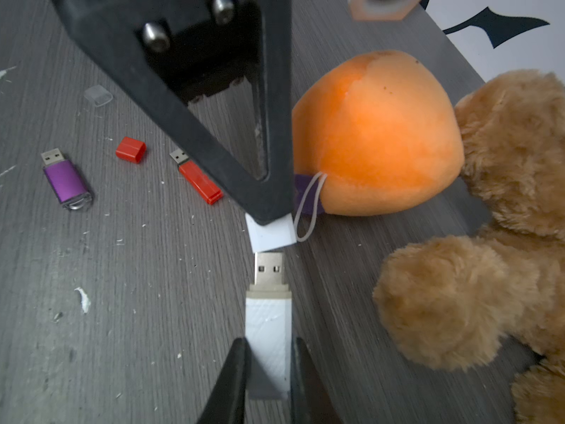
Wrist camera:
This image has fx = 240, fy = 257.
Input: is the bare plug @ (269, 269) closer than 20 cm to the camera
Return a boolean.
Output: True
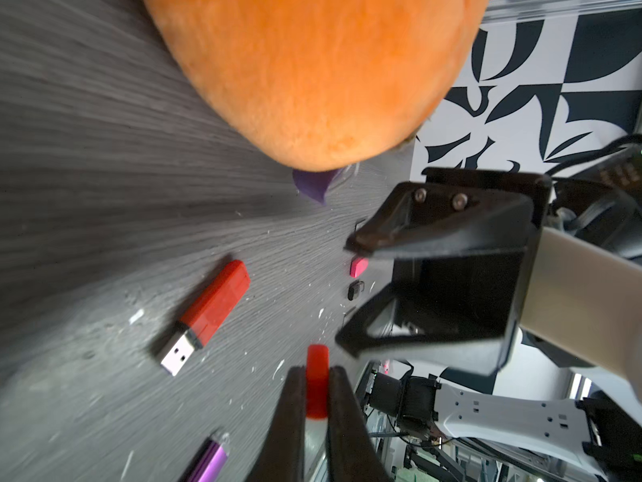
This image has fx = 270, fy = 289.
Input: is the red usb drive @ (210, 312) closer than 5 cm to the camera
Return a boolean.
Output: False
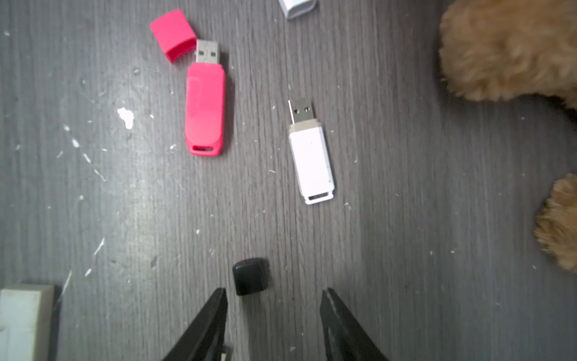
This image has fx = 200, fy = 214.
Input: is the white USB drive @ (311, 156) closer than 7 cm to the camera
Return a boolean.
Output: False
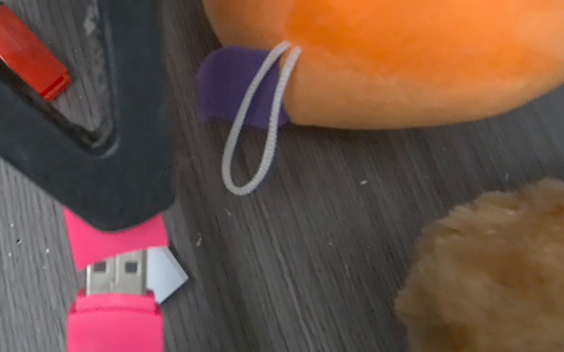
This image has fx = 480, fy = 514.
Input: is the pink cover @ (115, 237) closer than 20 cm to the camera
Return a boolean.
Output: True
